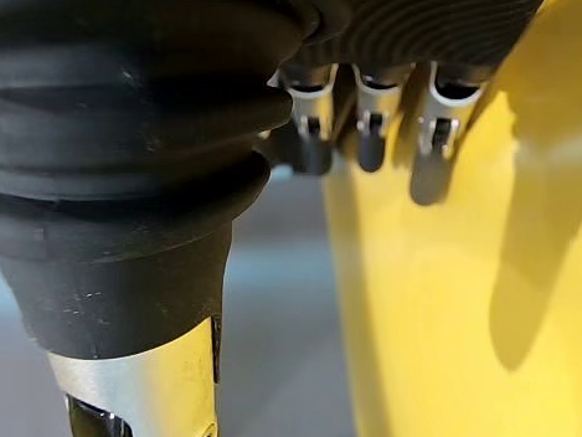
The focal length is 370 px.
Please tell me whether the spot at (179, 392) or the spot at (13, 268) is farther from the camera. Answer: The spot at (179, 392)
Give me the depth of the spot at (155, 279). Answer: 7.4 centimeters
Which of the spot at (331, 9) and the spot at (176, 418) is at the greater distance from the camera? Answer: The spot at (176, 418)
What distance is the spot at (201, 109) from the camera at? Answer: 5.3 centimeters
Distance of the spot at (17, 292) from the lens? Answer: 7.7 centimeters
